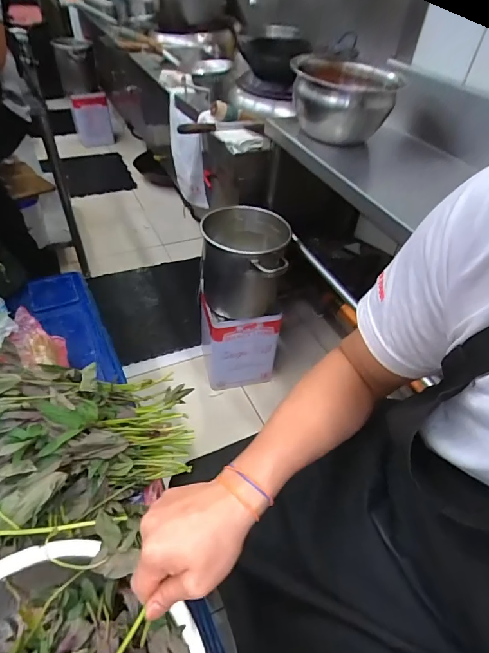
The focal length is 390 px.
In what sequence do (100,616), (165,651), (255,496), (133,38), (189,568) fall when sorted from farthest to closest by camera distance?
1. (133,38)
2. (100,616)
3. (165,651)
4. (255,496)
5. (189,568)

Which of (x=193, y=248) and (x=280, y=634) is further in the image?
(x=193, y=248)

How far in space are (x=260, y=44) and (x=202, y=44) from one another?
878 millimetres

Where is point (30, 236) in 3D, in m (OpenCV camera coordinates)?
(-0.845, -0.357, 1.526)

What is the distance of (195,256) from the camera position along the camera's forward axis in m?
2.021

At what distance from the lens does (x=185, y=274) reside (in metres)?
1.917

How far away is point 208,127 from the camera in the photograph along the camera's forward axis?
120.1 centimetres

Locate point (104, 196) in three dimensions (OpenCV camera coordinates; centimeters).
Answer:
(-83.4, -77.3, 230.3)

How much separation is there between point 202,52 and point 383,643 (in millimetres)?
2493

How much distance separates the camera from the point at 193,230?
1.973m

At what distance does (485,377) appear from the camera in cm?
27.9

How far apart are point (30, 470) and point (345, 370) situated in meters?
0.443

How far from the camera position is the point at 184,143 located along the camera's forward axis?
1464 mm

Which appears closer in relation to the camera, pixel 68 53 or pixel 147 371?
pixel 147 371

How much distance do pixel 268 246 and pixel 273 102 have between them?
583mm

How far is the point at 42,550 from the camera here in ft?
1.586

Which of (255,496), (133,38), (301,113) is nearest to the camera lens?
(255,496)

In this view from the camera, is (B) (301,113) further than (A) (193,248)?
No

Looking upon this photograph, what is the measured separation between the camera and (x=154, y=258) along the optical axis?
2007 mm

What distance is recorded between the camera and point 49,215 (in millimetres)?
1633

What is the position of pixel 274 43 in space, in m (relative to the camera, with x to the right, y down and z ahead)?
(0.116, -1.099, 1.501)

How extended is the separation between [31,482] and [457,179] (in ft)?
4.261

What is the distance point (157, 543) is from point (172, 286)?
158.1 centimetres
